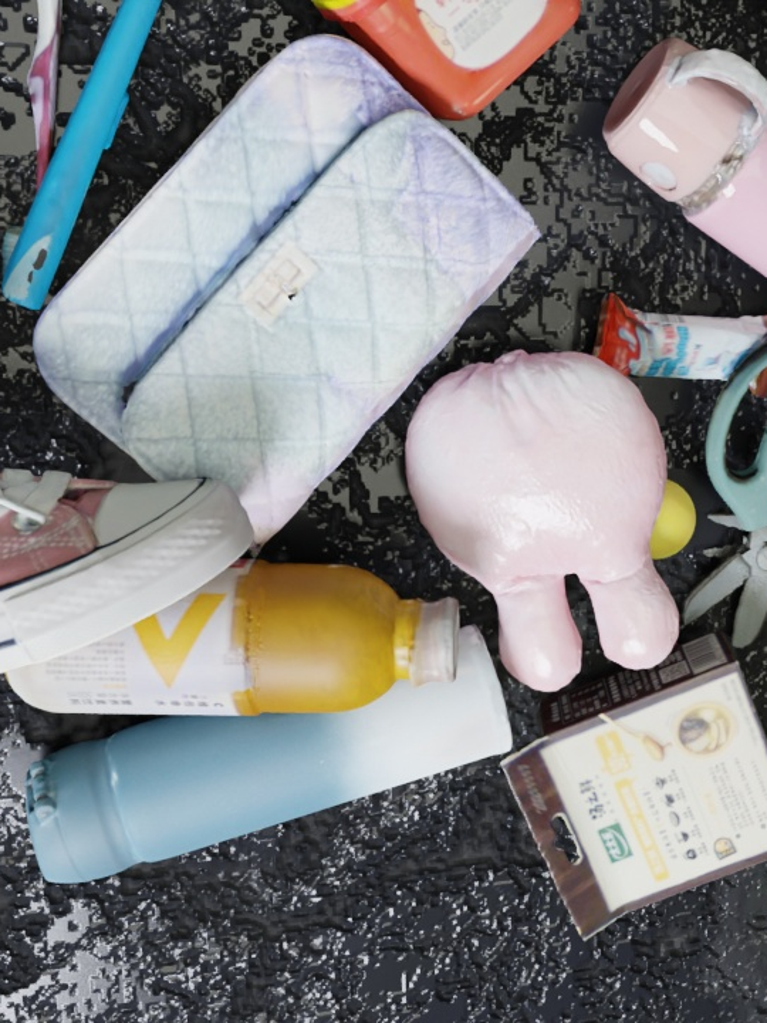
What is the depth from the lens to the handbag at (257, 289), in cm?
55.1
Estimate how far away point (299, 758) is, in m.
0.571
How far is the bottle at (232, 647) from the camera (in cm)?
56.5
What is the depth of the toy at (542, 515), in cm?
60.7
